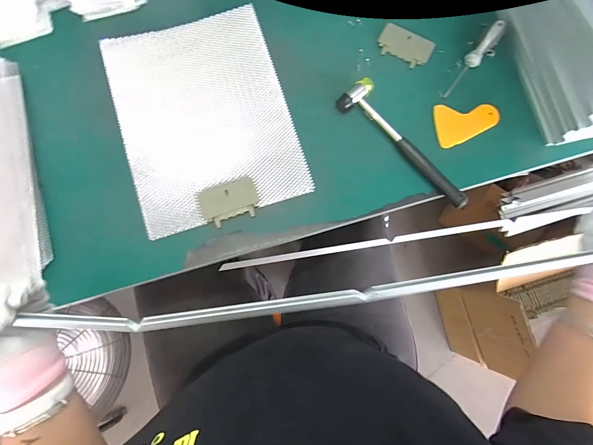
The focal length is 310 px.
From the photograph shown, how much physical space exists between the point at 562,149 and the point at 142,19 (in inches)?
27.82

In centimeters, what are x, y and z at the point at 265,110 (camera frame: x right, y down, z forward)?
(-4.9, -17.5, 48.3)

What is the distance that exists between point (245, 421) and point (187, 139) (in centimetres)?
38.6

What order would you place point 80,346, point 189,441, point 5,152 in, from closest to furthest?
1. point 189,441
2. point 5,152
3. point 80,346

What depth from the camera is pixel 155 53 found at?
0.486 m

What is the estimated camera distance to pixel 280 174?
46.7 cm

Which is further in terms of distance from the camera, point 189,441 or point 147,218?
point 147,218

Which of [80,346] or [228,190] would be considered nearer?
[228,190]

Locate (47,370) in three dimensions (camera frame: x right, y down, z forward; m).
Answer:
(-0.259, 0.154, 0.323)

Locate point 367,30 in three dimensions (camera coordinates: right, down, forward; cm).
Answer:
(11.7, -31.9, 51.3)

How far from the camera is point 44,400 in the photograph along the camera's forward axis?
31.5cm

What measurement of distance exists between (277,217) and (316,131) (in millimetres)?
143

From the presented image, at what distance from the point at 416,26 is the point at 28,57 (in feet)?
2.043

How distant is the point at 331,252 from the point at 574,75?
450 millimetres

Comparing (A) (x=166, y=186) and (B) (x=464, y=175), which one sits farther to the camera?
(B) (x=464, y=175)

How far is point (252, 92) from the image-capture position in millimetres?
488

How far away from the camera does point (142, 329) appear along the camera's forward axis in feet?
1.112

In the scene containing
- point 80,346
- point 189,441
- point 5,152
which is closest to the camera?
point 189,441

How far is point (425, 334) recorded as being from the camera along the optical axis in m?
1.180

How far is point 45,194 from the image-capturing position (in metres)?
0.454

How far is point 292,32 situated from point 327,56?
0.232 feet

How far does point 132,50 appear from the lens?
484mm

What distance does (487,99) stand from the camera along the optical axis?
0.490 m
